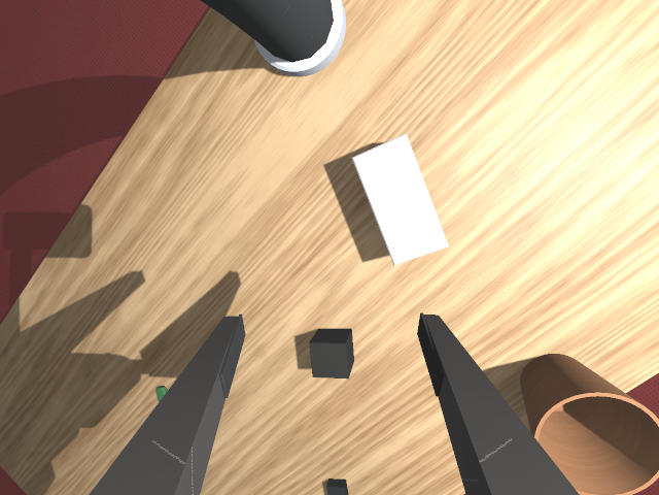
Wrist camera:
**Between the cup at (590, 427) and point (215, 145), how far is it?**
462 mm.

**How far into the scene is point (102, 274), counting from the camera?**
459 mm.

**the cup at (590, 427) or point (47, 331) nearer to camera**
The cup at (590, 427).

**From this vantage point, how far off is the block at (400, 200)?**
305 mm.

